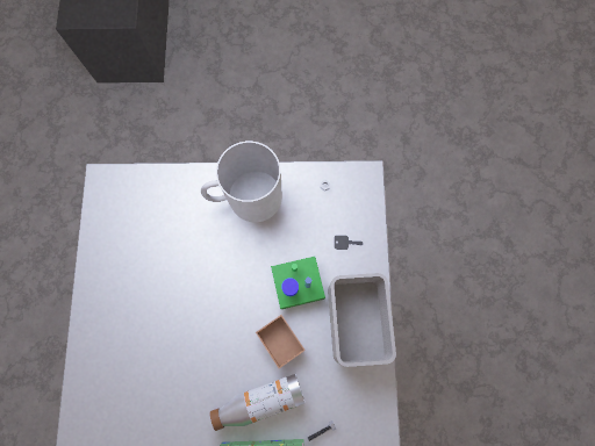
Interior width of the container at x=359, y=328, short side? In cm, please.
About 7.8 centimetres.
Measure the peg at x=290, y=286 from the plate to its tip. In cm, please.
About 2.3 centimetres.
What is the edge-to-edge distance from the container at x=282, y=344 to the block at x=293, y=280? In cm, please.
About 0.9 centimetres.
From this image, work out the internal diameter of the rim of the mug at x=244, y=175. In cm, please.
About 9.3 centimetres.
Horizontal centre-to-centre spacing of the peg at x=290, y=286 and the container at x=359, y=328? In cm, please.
About 12.0 centimetres.
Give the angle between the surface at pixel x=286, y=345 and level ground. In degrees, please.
About 0°.
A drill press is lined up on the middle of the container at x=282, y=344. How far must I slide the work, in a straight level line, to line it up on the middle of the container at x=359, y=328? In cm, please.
About 12.9 centimetres.
